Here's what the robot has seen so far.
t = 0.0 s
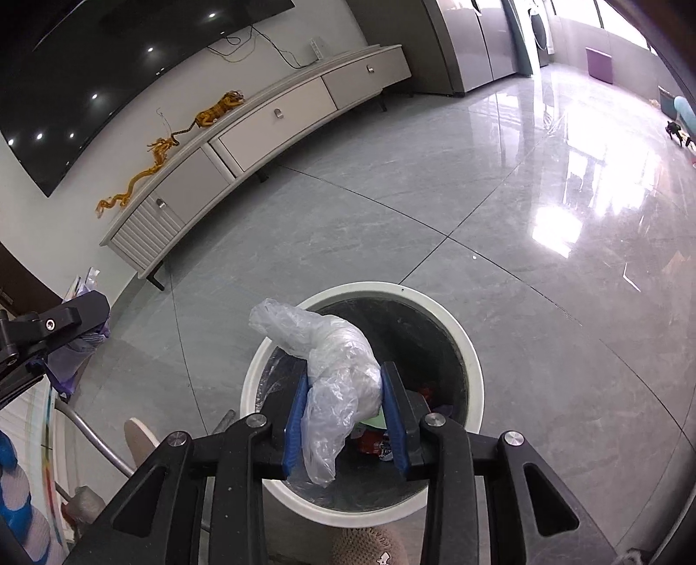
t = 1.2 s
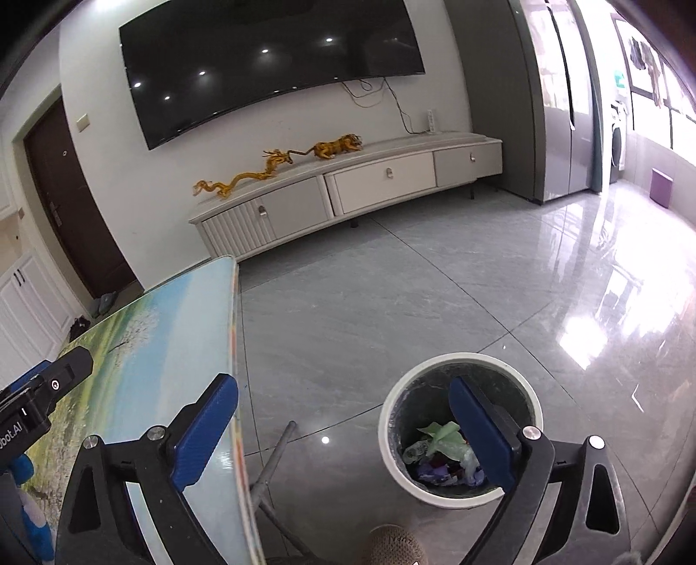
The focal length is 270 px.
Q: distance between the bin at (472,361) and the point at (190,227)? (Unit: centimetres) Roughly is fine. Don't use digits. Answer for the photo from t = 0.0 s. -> one hundred twenty-one centimetres
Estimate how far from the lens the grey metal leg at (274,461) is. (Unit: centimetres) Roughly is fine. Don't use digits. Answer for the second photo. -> forty-two centimetres
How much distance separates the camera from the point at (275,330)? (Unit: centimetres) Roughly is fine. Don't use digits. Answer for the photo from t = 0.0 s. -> fourteen centimetres
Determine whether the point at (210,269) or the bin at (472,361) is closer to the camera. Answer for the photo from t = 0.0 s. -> the bin at (472,361)
